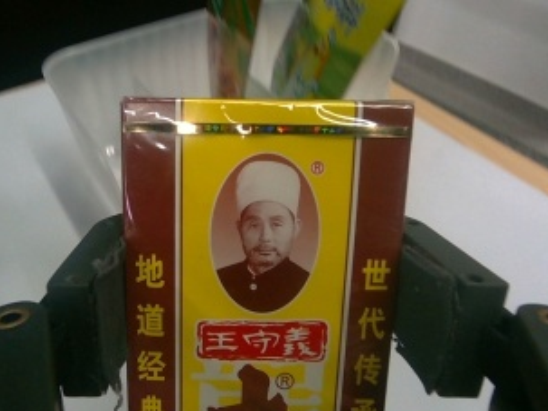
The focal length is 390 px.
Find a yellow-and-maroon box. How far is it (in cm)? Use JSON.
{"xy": [264, 181], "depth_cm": 7.6}
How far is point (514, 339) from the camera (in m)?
0.062
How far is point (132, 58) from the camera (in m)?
0.306
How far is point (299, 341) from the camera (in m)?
0.081
